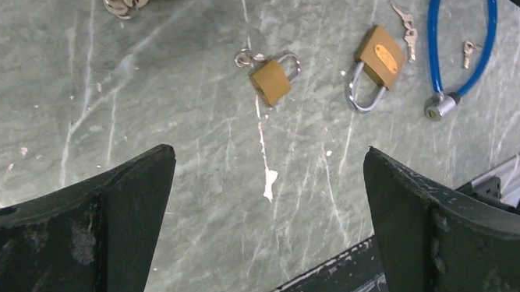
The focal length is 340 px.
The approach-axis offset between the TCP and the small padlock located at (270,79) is 0.15 m.
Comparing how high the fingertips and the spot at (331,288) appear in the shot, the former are higher.
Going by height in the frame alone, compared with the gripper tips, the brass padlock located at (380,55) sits higher.
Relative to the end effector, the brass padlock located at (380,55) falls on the right.
